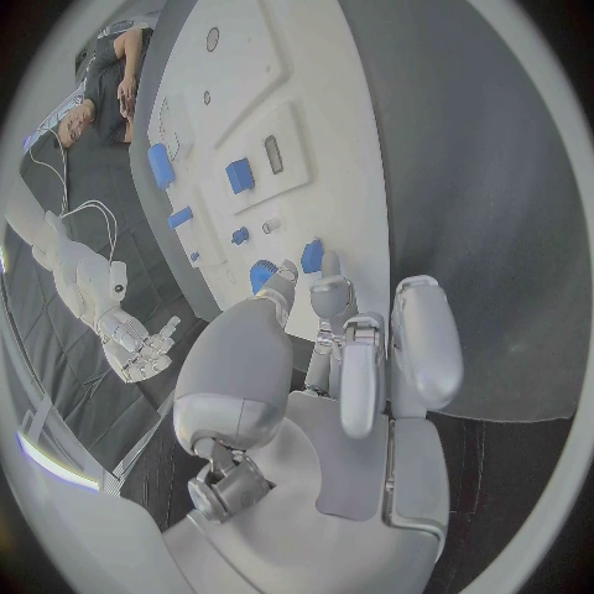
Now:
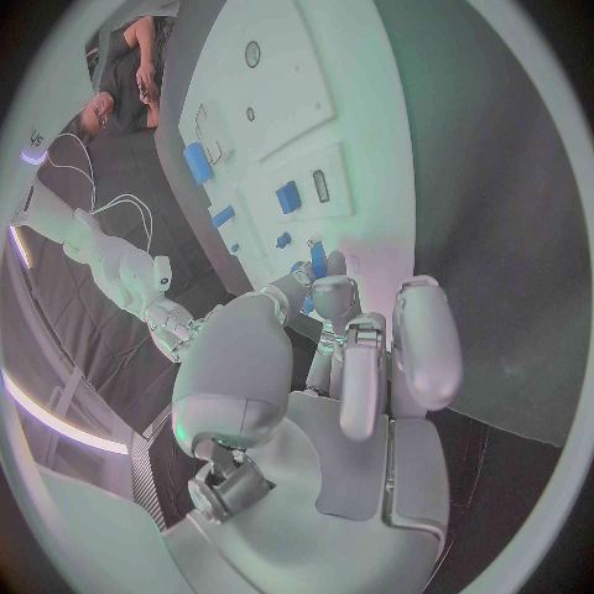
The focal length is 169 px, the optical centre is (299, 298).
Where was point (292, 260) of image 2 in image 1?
[252, 260]
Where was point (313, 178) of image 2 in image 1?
[265, 148]
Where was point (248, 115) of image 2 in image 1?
[204, 99]
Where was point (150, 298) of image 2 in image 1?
[104, 308]
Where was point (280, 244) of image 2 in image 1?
[235, 239]
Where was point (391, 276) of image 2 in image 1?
[362, 252]
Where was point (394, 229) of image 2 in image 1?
[358, 189]
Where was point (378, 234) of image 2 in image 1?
[340, 200]
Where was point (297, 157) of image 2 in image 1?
[250, 131]
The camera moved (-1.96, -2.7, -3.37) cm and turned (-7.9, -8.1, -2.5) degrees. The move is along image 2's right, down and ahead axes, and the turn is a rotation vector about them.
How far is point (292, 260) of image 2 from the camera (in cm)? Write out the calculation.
Match in image 1: (252, 260)
Lens distortion: too large to triangulate
Depth by eye: about 24.9 cm
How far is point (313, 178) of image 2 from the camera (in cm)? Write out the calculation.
Match in image 1: (265, 148)
Lens distortion: too large to triangulate
Depth by eye: about 13.6 cm
